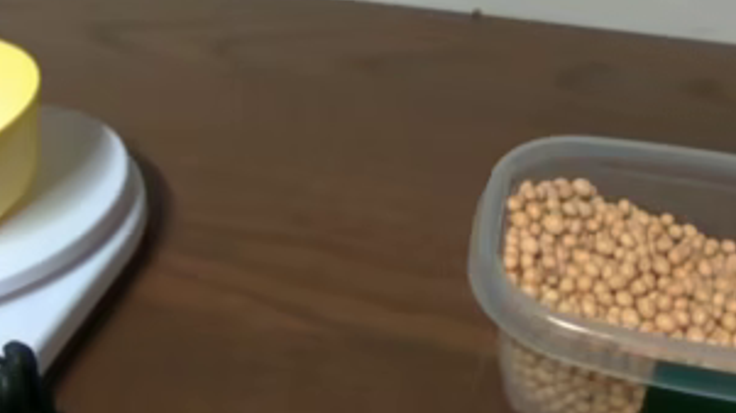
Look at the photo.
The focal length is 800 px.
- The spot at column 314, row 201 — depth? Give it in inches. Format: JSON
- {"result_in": 16.3}
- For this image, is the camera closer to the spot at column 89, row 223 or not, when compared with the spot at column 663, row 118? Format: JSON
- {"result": true}
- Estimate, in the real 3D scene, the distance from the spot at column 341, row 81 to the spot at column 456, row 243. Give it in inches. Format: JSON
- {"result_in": 6.8}
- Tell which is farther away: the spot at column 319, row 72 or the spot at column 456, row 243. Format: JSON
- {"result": "spot at column 319, row 72"}
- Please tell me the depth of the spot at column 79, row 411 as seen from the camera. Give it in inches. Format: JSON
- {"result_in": 12.2}
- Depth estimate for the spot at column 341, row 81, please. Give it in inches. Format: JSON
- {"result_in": 20.3}
